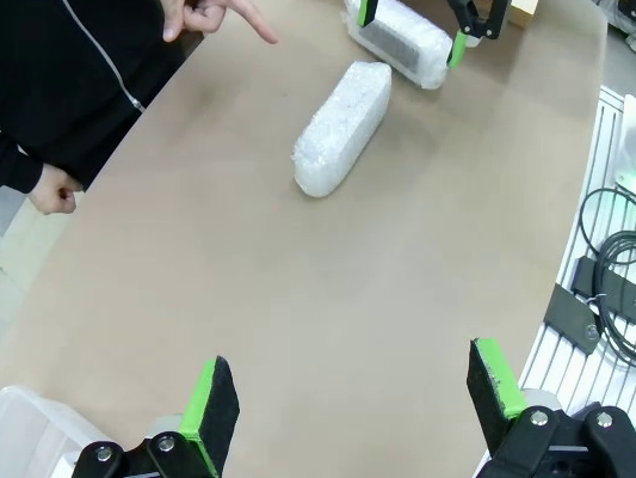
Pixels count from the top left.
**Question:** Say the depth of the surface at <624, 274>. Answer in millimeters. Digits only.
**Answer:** 597

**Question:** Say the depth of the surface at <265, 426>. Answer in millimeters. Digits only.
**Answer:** 434

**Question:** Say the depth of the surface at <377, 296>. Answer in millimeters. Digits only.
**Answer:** 473

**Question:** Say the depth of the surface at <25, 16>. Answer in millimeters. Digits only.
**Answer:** 395

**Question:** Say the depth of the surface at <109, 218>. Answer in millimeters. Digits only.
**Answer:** 522

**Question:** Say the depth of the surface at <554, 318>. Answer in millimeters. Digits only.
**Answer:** 580

